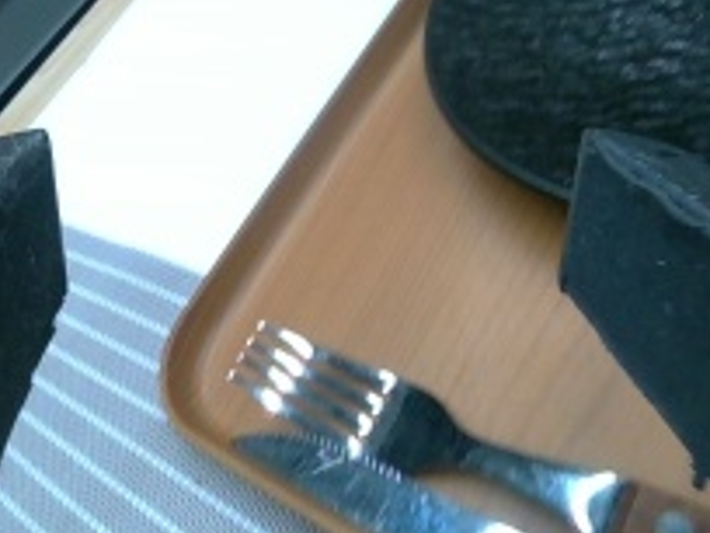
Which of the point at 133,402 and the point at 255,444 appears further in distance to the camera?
the point at 133,402

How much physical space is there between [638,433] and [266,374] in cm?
10.3

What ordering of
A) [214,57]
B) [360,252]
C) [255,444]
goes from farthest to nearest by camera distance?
[214,57], [360,252], [255,444]

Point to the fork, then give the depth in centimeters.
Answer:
[374,416], 20.2 centimeters

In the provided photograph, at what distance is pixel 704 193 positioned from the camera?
9.3 cm

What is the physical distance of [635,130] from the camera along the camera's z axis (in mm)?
201

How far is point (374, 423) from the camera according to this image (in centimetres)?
20.1

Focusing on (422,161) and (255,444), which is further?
(422,161)

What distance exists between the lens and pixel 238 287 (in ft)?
0.820

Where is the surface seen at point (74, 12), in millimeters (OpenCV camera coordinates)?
(-680, -617, 1747)

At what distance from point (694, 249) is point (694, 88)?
0.133 meters

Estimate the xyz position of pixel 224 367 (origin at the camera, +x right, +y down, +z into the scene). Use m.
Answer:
(-0.041, 0.031, 0.235)

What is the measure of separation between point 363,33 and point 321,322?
0.477ft

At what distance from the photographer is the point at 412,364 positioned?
0.207 meters

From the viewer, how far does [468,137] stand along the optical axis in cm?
21.2

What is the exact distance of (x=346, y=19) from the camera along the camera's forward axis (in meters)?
0.329

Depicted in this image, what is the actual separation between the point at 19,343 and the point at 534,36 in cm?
19.1

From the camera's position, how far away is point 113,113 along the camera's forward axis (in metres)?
0.378
